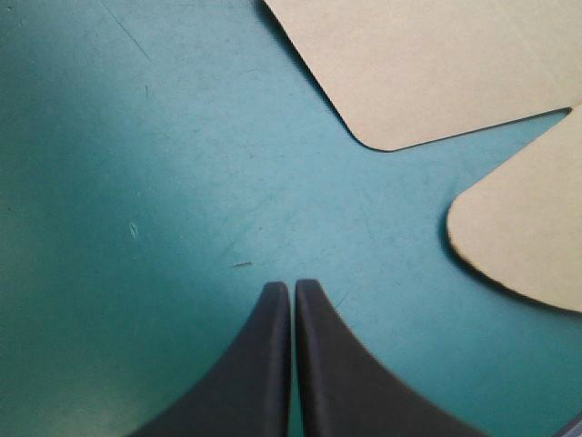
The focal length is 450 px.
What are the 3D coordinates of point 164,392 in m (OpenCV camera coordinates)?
(-0.051, 0.081, 0.187)

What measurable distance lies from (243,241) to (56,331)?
0.286 feet

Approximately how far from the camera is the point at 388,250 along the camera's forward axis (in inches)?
8.03

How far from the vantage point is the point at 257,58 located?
0.757ft

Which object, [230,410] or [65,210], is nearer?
[230,410]

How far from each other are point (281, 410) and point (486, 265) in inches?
6.28

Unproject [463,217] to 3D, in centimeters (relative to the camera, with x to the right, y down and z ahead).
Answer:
(8.0, 1.0, 20.6)

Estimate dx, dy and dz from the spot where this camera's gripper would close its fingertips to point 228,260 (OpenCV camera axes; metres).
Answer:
(-0.028, -0.002, 0.082)

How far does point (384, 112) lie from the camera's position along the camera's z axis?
221 mm

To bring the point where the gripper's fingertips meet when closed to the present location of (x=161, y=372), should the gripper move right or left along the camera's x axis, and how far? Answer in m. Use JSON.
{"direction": "left", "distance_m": 0.054}

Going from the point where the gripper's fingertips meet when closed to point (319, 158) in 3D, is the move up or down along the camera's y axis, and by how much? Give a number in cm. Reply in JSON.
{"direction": "up", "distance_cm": 4.9}

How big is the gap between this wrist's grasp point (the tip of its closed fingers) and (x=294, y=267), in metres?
0.082

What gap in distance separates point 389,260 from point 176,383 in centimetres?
10.5

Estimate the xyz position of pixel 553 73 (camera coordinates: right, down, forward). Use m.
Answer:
(0.134, -0.062, 0.228)

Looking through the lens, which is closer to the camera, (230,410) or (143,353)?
(230,410)

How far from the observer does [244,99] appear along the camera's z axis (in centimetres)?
22.4

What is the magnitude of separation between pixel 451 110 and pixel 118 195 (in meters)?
0.165

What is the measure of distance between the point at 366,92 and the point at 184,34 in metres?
0.099

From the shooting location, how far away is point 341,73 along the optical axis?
0.227 metres

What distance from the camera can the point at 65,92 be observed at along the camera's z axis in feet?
0.737

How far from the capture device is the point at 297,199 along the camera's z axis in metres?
0.210

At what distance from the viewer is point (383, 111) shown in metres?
0.222

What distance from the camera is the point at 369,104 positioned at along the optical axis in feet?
0.730

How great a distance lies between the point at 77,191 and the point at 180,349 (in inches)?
3.42

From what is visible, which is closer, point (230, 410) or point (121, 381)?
point (230, 410)
